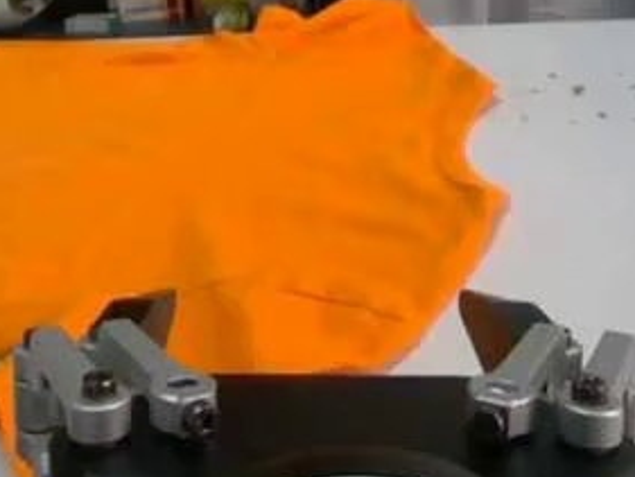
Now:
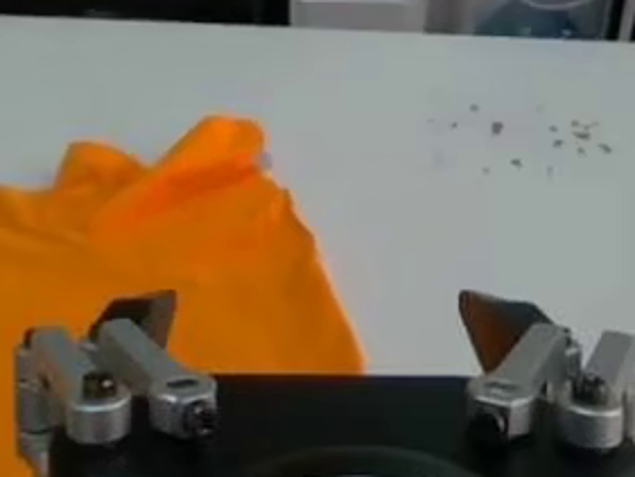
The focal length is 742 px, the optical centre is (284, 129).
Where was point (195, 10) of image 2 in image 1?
hidden
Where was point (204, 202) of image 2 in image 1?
[303, 162]
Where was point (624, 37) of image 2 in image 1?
out of view
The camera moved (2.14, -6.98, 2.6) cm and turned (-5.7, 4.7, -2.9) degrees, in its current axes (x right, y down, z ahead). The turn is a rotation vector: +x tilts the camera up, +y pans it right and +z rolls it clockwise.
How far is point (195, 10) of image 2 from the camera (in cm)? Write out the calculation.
In image 1: hidden, so can't triangulate
Estimated depth ≈ 205.8 cm
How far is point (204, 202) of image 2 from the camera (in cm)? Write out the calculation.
In image 1: (303, 162)
Lens distortion: small
Corrected for the turn = (303, 162) rotated by (5.7, -4.7, 2.9) degrees = (242, 87)
Shift in y = 87 − 202 = -115 px
Pixels from centre = 87 − 129 = -42 px
Depth = (focal length × move down − pixels from centre × move ahead) ÷ shift = (742 × (-6.98) − (-42) × 2.6) ÷ (-115) = (-5179.16 − (-109.2)) ÷ (-115) = -5069.96 ÷ (-115) = 44.1 cm
